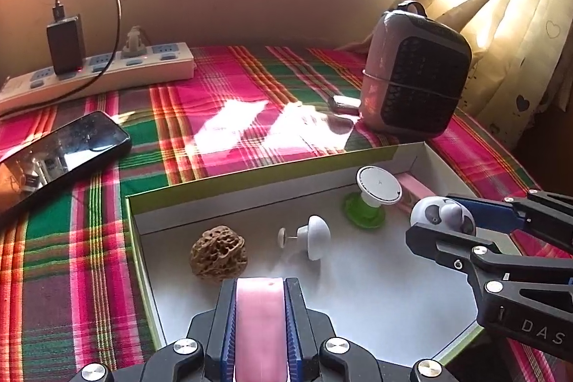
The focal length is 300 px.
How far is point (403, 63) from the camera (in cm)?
23.3
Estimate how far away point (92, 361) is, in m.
0.13
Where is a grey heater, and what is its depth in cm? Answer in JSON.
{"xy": [412, 74], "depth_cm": 24.0}
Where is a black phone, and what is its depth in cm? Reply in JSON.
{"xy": [43, 168], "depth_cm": 19.4}
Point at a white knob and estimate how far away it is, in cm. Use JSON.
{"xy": [314, 237], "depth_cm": 16.8}
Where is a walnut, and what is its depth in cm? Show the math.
Pixel: (218, 253)
Edges: (189, 261), (245, 247)
Apparent size = sqrt((245 - 189)**2 + (261 - 247)**2) = 58 px
True size ~ 3.0 cm
Distance = focal length * true size / apparent size = 300 * 3.0 / 58 = 15.5 cm
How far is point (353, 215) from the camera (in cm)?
20.6
